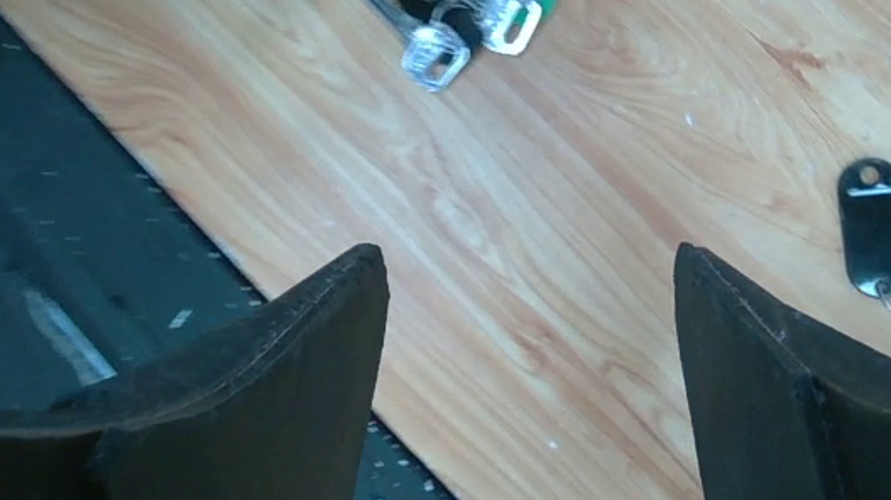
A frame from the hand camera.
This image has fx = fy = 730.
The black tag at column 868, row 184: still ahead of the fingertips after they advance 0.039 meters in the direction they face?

Yes.

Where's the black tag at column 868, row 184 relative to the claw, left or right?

I'm going with right.

